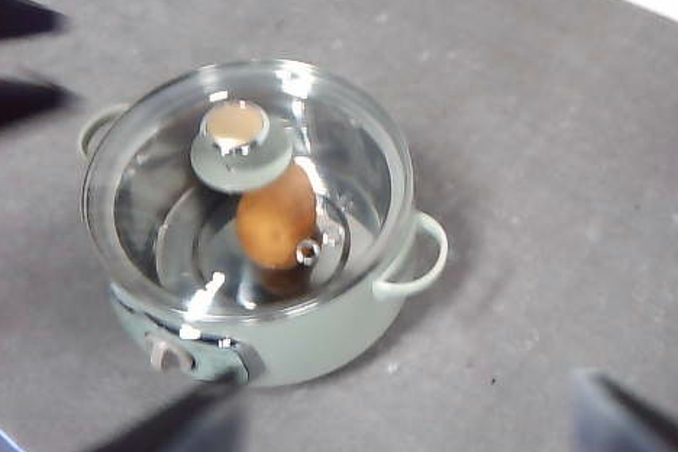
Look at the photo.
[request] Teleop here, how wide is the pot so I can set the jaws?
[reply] 23.3 cm
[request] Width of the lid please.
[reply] 23.5 cm
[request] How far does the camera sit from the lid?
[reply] 54.1 cm
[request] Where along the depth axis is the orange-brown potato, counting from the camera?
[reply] 50.2 cm
